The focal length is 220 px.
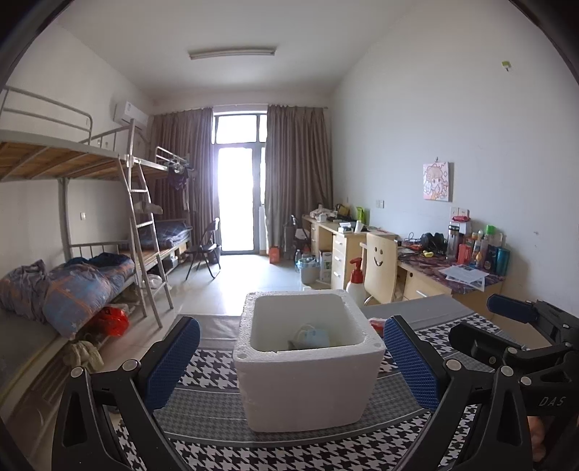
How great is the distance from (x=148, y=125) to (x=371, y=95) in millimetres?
3670

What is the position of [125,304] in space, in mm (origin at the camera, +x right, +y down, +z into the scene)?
(-1593, 499, 1672)

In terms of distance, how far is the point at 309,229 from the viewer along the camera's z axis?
348.3 centimetres

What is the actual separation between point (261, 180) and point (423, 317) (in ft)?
12.027

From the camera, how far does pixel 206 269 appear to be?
123.92 inches

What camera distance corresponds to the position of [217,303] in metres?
2.206

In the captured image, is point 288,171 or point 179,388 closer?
point 179,388

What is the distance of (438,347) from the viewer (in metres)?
0.415

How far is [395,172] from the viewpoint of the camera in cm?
195.5

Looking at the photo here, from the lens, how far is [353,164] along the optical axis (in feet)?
9.503

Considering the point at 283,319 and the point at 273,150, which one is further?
the point at 273,150

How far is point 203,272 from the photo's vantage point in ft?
9.976

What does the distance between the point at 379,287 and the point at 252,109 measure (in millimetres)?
3642

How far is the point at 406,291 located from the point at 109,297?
70.88 inches

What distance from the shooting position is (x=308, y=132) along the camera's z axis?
11.695ft

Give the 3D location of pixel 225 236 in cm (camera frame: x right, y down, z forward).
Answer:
(-118.5, -28.4, 390.8)

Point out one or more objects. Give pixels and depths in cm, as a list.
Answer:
- white foam box [308,377]: 21.5 cm
- houndstooth cloth [217,366]: 39.2 cm
- light blue face mask [313,339]: 36.7 cm

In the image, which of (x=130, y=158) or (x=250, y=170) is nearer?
(x=130, y=158)
